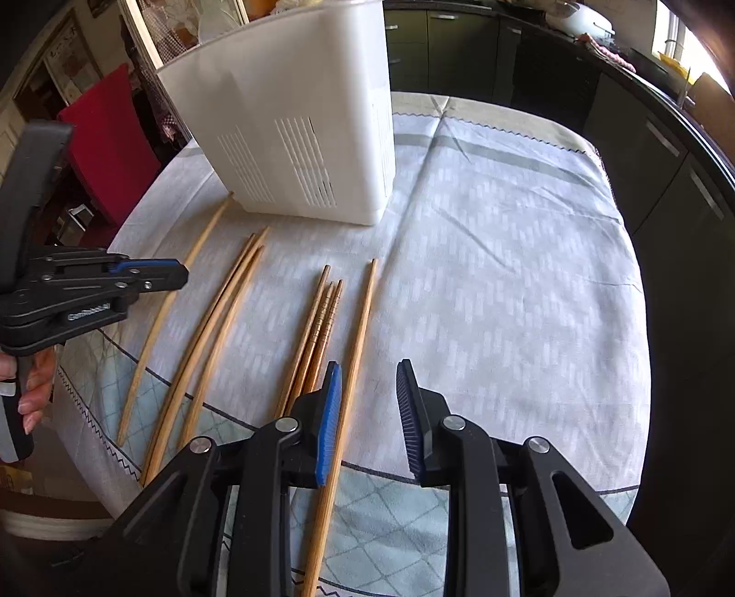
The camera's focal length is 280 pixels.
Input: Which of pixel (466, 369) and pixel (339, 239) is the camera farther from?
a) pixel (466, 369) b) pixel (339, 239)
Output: b) pixel (339, 239)
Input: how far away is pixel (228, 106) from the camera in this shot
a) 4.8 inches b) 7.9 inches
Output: a) 4.8 inches
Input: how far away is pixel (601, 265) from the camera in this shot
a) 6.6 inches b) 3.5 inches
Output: a) 6.6 inches
